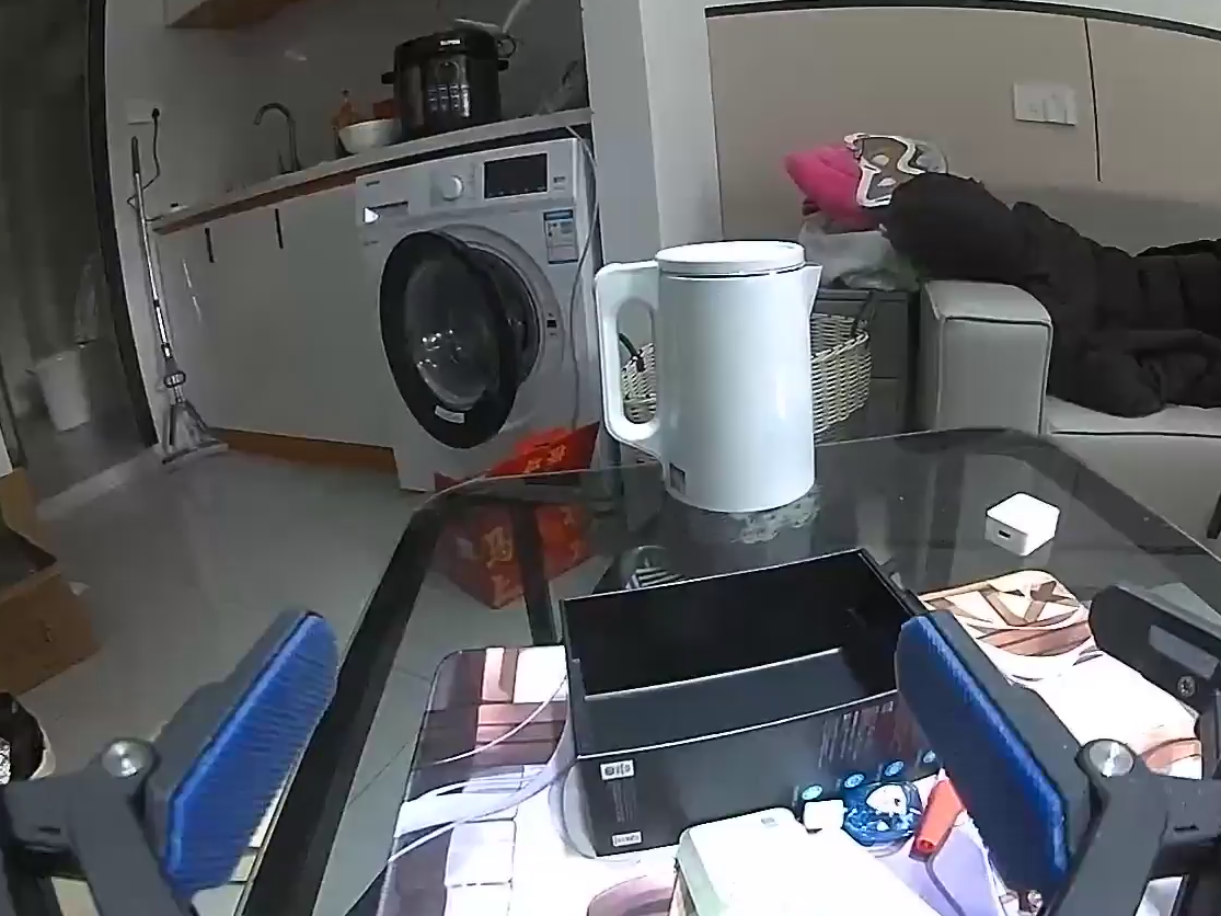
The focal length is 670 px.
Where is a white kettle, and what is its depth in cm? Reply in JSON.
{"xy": [733, 427], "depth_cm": 56.2}
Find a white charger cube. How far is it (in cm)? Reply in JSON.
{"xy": [1018, 522], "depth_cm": 45.5}
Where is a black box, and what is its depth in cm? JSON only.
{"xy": [727, 695], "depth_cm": 35.3}
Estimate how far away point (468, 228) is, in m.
1.368
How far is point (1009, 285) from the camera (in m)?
1.051
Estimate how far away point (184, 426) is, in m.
2.101
